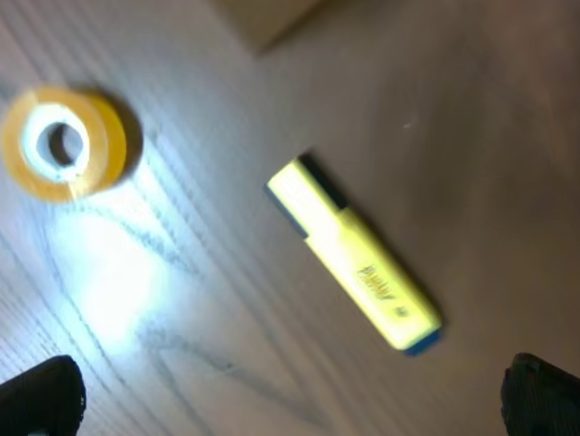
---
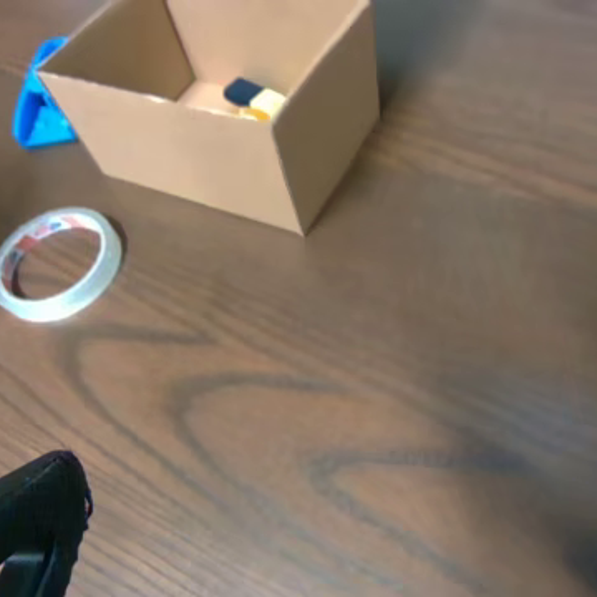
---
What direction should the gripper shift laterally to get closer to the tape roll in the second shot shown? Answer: Left
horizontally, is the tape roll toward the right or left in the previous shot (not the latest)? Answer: Left
